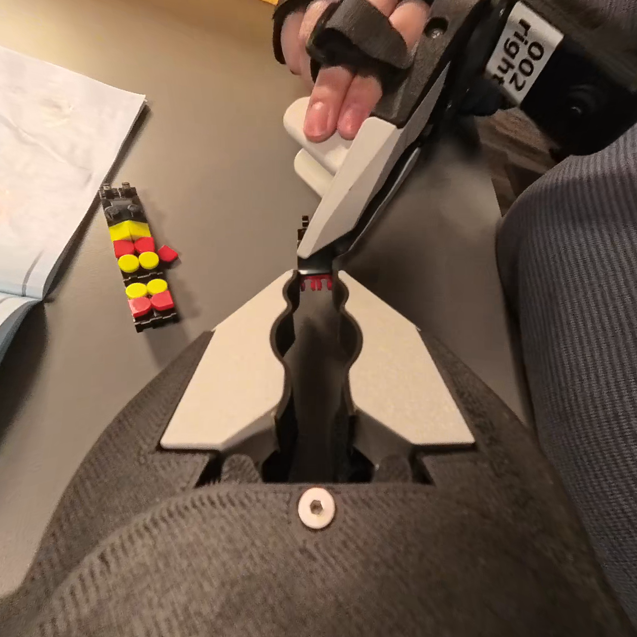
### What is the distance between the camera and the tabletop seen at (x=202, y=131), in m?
0.185 m

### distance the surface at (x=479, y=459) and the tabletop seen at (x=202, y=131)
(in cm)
21.9 cm

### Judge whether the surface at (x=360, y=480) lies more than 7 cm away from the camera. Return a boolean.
True

